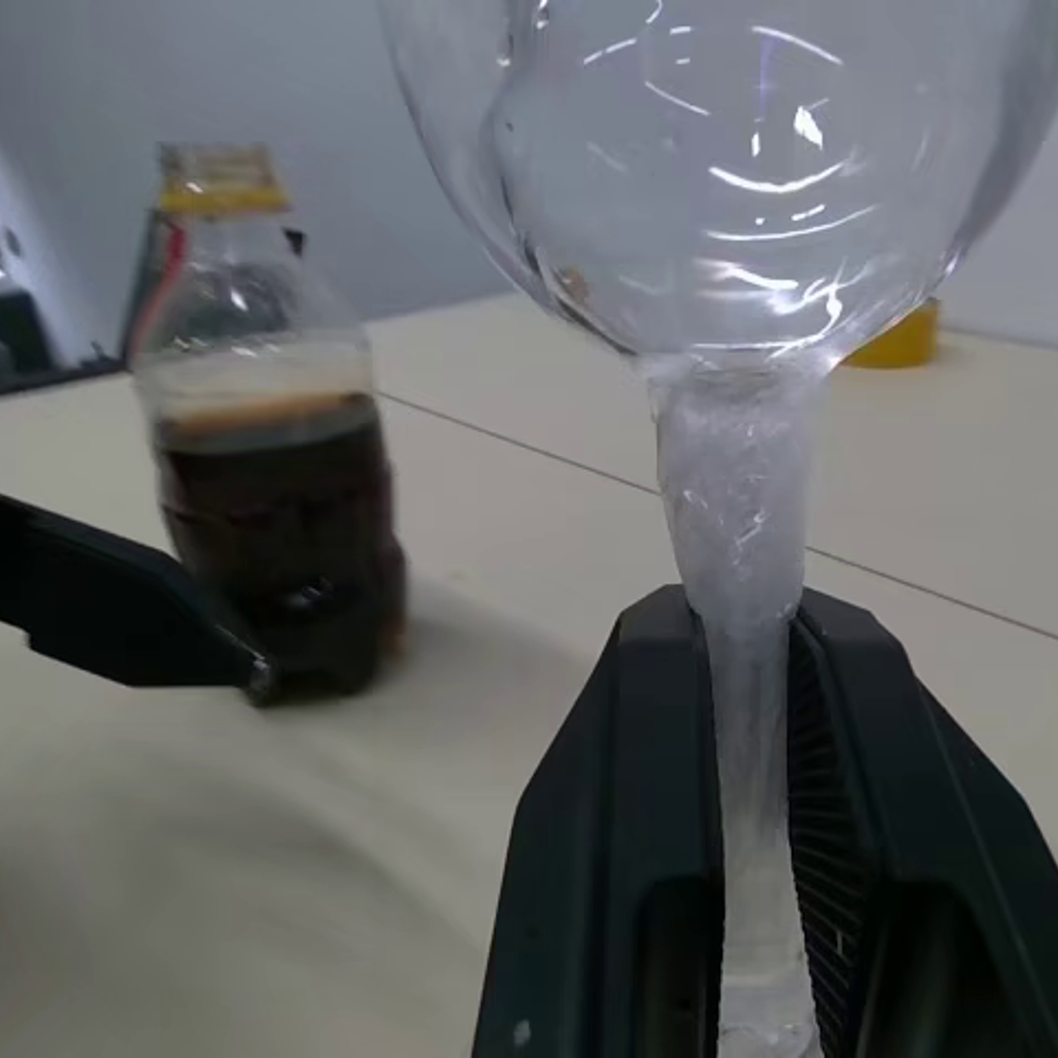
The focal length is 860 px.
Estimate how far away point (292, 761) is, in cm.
24.6
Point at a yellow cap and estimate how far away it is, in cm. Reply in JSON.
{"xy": [210, 181], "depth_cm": 24.4}
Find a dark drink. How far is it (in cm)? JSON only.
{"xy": [274, 486], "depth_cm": 24.8}
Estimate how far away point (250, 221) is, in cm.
25.2
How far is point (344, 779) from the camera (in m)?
0.24
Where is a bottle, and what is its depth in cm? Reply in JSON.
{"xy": [250, 358], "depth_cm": 24.6}
